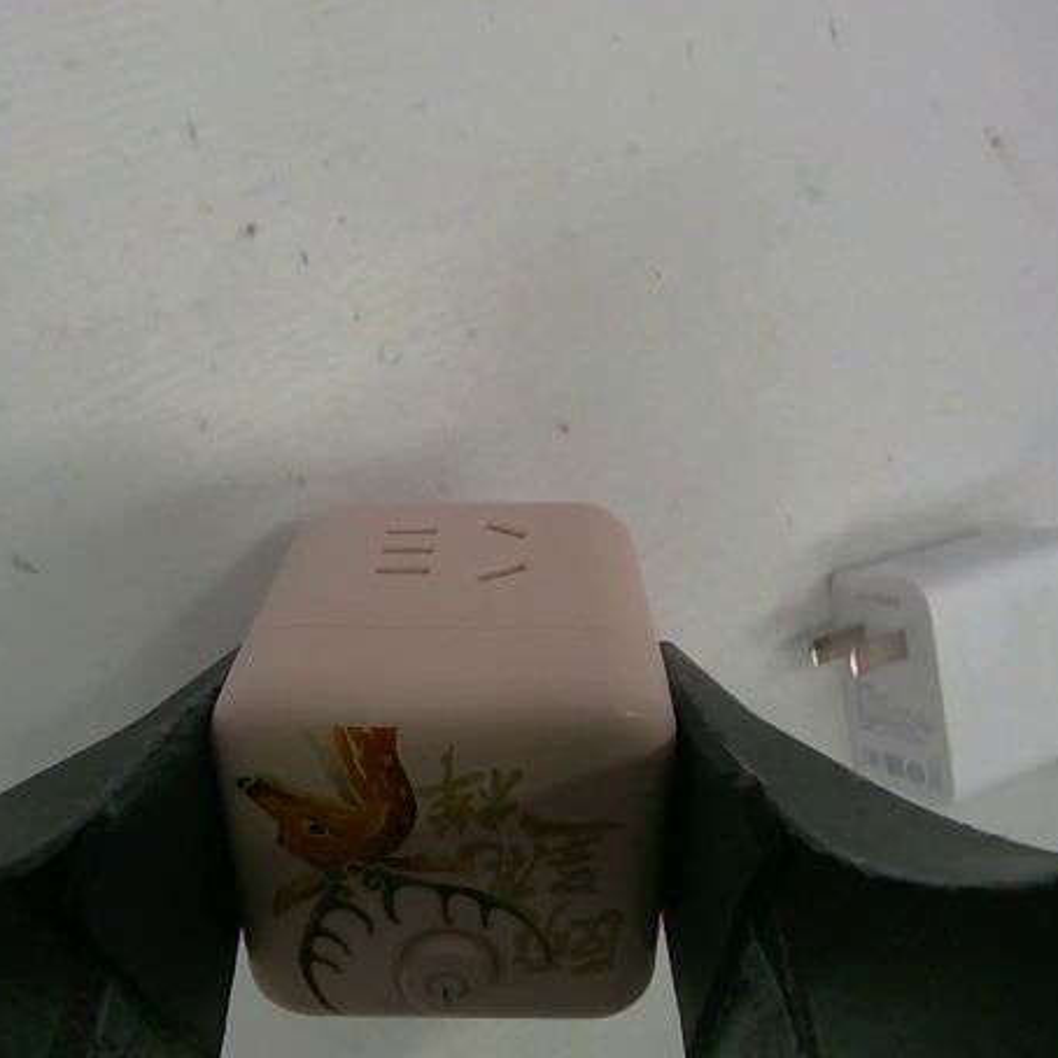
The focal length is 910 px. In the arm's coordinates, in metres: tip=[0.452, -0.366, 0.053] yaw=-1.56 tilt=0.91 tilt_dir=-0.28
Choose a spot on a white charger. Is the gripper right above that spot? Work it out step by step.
White charger: at (970, 639)
Where the gripper would land: (461, 656)
Error right in the image ~ 0.121 m
Error up in the image ~ -0.004 m
Image right, in the arm's axes = (cos(yaw), sin(yaw)) = (cos(-1.56), sin(-1.56)) = (0.011, -1.000)
Image up, in the arm's axes = (-sin(yaw), cos(yaw)) = (1.000, 0.011)
Move = error right * image right + error up * image up = 0.121 * (0.011, -1.000) + (-0.004) * (1.000, 0.011) = (-0.003, -0.121) m
Target = tip + move = (0.452, -0.366) + (-0.003, -0.121) = (0.449, -0.487) m
Distance to move = sqrt((-0.003)**2 + (-0.121)**2) = 0.121 m
Lined up (within 0.02 m)? 0.121 >= 0.02, so no
